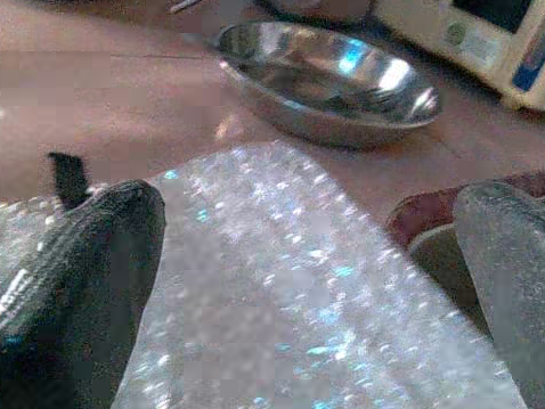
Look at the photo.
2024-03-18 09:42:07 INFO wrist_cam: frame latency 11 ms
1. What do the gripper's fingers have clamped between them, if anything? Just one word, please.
Nothing
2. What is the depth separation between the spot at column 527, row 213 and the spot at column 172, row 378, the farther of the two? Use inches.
About 1.9 inches.
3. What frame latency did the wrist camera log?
11 ms
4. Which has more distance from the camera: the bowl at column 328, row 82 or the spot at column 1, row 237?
The bowl at column 328, row 82.
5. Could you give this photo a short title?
Shiny metal bowl on a brownish surface
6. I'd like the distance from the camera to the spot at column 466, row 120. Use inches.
About 14.5 inches.
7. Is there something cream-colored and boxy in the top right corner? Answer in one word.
Yes
